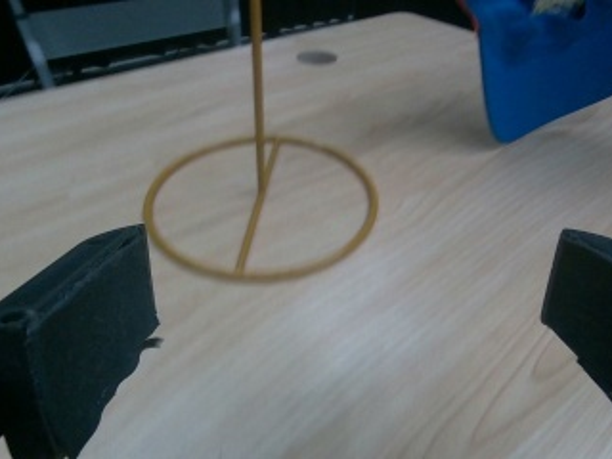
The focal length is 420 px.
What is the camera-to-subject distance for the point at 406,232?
10.68 inches

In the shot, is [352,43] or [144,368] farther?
[352,43]

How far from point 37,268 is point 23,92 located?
180.5 centimetres

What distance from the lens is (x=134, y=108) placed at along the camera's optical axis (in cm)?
39.8

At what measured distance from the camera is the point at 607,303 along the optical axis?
7.6cm

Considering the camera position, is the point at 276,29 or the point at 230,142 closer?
the point at 230,142

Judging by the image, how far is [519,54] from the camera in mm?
317

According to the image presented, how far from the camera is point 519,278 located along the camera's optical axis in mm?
242

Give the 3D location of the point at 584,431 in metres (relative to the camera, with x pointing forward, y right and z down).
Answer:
(0.176, 0.120, 0.087)

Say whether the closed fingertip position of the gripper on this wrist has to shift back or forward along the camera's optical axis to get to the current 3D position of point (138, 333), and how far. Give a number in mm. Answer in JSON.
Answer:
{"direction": "back", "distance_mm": 30}

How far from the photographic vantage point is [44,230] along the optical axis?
0.267 meters

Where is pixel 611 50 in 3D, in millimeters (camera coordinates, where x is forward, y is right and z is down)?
(308, 230, -135)

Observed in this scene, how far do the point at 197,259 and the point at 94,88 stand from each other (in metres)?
0.285

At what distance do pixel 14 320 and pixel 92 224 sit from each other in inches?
9.30

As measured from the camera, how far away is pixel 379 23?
61.4cm

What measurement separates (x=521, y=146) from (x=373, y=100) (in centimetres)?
14.6

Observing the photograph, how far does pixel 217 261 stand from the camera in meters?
0.248

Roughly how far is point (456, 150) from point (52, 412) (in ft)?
1.140

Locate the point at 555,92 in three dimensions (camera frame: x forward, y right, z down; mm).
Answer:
(336, 204, -112)

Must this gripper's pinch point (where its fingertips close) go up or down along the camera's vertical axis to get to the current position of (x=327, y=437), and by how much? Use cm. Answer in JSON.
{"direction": "down", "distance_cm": 8.0}

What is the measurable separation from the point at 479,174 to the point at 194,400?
259mm

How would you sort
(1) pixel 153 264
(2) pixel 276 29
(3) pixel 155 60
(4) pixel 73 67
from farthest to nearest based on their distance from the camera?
(2) pixel 276 29 → (3) pixel 155 60 → (4) pixel 73 67 → (1) pixel 153 264

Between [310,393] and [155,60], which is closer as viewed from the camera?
[310,393]

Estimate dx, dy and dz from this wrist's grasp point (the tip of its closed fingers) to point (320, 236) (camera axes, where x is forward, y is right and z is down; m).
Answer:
(0.152, -0.002, -0.003)

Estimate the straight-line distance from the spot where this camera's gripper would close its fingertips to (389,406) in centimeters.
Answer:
10.4

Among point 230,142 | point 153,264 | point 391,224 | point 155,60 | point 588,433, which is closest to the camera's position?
point 588,433

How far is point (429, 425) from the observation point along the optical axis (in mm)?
178
